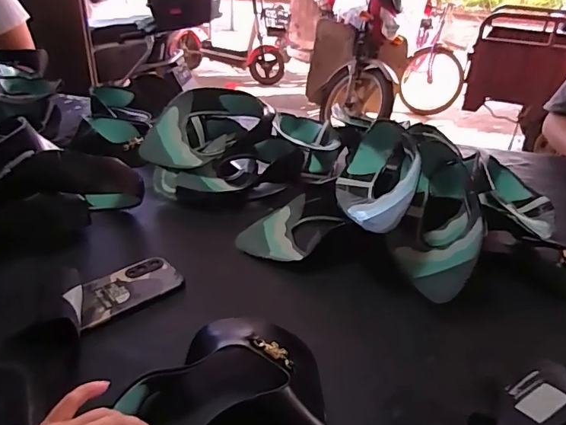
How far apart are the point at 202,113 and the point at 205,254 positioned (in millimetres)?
336

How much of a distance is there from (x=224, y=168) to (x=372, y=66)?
7.013 feet

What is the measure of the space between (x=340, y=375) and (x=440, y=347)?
140 millimetres

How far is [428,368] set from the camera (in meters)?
0.52

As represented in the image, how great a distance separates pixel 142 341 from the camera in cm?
52.6

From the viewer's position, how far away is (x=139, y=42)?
264.7 centimetres

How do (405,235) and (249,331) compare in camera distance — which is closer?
(249,331)

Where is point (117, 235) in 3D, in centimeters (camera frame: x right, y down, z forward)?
(-25.7, 3.6, 72.0)

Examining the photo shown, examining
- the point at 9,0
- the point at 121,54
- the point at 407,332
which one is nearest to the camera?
the point at 407,332

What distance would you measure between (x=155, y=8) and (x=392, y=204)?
2.34m

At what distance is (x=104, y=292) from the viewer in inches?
23.32

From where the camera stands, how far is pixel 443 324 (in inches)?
23.31

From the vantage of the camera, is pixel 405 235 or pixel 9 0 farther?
pixel 9 0

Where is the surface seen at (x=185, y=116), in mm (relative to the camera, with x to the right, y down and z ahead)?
(-186, -183, 878)

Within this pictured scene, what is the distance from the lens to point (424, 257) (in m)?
0.65

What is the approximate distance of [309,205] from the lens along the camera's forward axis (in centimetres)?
77.9

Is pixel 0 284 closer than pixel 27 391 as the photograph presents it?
No

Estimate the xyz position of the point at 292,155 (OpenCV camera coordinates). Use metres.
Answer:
(0.019, -0.109, 0.869)

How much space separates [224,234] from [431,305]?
1.098 feet

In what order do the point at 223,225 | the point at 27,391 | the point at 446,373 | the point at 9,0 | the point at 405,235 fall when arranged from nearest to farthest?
1. the point at 27,391
2. the point at 446,373
3. the point at 405,235
4. the point at 223,225
5. the point at 9,0

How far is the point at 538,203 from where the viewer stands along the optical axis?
32.52 inches

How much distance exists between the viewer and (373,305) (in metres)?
0.62

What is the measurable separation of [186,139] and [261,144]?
0.15 m
